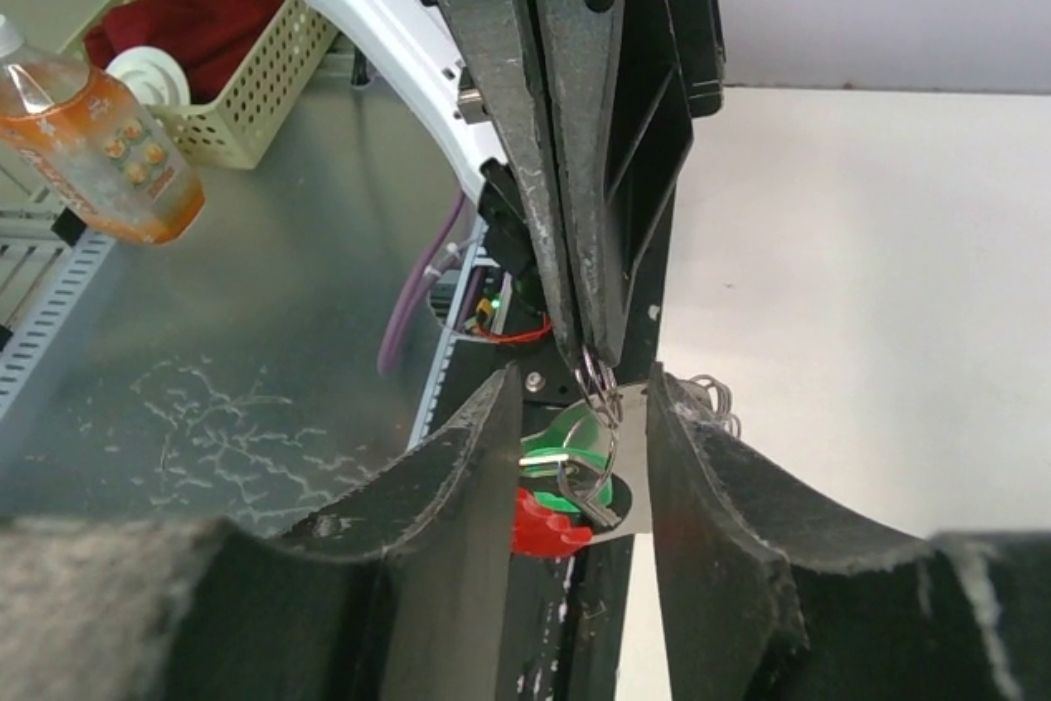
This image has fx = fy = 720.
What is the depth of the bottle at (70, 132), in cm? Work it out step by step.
True size ≈ 9.3 cm
Edges: (35, 169), (118, 83)
Size in the image = √((118 - 35)² + (169 - 83)²) = 120 px
Depth = focal length · true size / size in the image = 720 · 9.3 / 120 = 55.8 cm
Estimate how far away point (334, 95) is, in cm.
72.6
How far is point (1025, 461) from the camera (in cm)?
45.6
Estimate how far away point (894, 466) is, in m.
0.463
